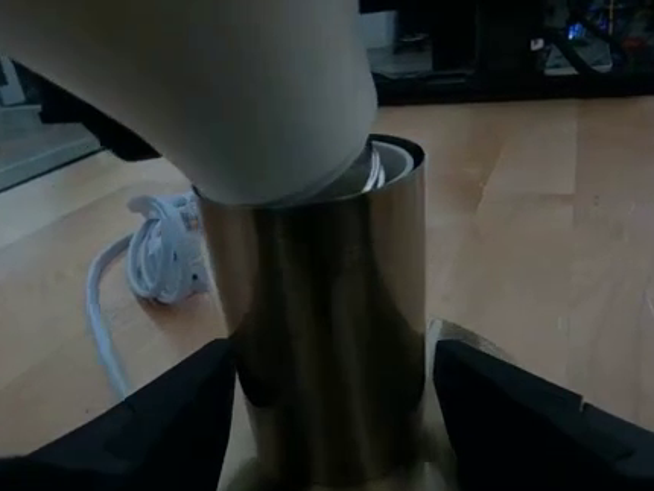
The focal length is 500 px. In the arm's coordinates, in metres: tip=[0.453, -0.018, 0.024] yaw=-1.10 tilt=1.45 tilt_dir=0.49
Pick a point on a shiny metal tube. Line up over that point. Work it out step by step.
Shiny metal tube: at (321, 335)
Going straight down, the gripper lands at: (343, 467)
Error right in the picture ~ -0.002 m
Error up in the picture ~ -0.017 m (measured parallel to the ground, though from here the point appears above the landing spot)
Picture right, in the arm's axes = (cos(yaw), sin(yaw)) = (cos(-1.10), sin(-1.10)) = (0.454, -0.891)
Picture up, in the arm's axes = (-sin(yaw), cos(yaw)) = (0.891, 0.454)
Move = error right * picture right + error up * picture up = -0.002 * (0.454, -0.891) + (-0.017) * (0.891, 0.454) = (-0.016, -0.006) m
New position = tip + move = (0.453, -0.018) + (-0.016, -0.006) = (0.437, -0.024) m
Length of the move = sqrt((-0.016)**2 + (-0.006)**2) = 0.017 m
Already lined up (within 0.02 m)? 0.017 < 0.02, so yes
